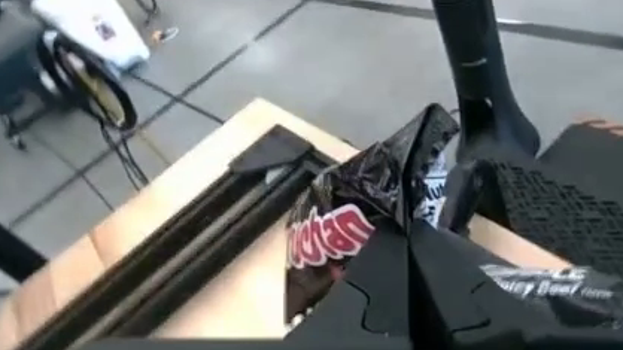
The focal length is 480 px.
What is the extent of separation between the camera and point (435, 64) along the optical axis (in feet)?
5.995

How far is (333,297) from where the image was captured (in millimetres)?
69

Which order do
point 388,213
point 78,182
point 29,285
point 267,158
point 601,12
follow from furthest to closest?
point 78,182 → point 601,12 → point 29,285 → point 267,158 → point 388,213

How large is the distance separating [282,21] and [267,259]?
98.49 inches

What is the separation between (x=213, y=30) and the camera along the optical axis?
9.676ft

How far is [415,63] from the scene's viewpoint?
1.895 metres

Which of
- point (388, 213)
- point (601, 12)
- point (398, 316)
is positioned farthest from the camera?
point (601, 12)

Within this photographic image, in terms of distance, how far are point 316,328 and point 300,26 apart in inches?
103.41

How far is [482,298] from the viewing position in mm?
67

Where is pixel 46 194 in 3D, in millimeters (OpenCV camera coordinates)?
(-1289, 93, 2452)

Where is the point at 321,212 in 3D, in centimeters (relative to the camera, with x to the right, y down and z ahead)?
(0.3, 1.0, 13.1)

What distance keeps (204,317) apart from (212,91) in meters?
2.163

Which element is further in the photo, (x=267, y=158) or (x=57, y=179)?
(x=57, y=179)

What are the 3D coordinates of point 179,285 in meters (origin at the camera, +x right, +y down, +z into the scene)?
(-0.099, 0.083, 0.374)

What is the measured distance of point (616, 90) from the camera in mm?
1387

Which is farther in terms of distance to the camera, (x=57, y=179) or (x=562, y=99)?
(x=57, y=179)

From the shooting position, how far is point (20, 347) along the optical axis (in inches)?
15.28

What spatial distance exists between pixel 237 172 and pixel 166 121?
205.5cm

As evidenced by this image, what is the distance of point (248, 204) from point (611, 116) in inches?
52.29

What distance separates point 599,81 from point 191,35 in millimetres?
2398

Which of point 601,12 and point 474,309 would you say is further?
point 601,12

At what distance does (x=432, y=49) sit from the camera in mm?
1909

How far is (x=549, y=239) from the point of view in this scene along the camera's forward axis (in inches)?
22.50
